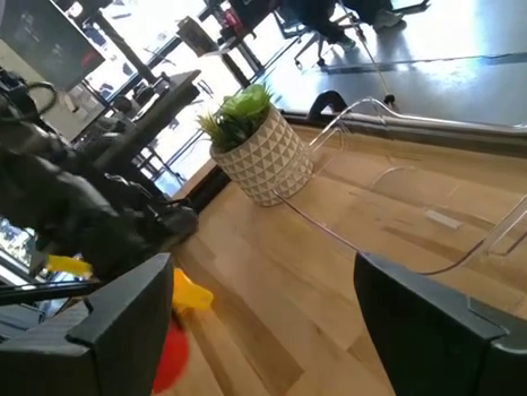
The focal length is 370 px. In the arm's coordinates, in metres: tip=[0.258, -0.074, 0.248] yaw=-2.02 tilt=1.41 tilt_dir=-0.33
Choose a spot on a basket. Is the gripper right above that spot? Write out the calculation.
Basket: pixel (446, 196)
Spot straight below the gripper: below the image
Offset right in the image ≈ 0.100 m
Offset up in the image ≈ 0.270 m
Image right, in the arm's axes = (cos(yaw), sin(yaw)) = (cos(-2.02), sin(-2.02)) = (-0.434, -0.901)
Image up, in the arm's axes = (-sin(yaw), cos(yaw)) = (0.901, -0.434)
Move = offset right * image right + offset up * image up = 0.100 * (-0.434, -0.901) + 0.270 * (0.901, -0.434) = (0.200, -0.207) m
Target = tip + move = (0.258, -0.074) + (0.200, -0.207) = (0.458, -0.281) m
Length of the move = sqrt(0.200^2 + (-0.207)^2) = 0.288 m
Lined up (within 0.02 m)? 0.288 >= 0.02, so no
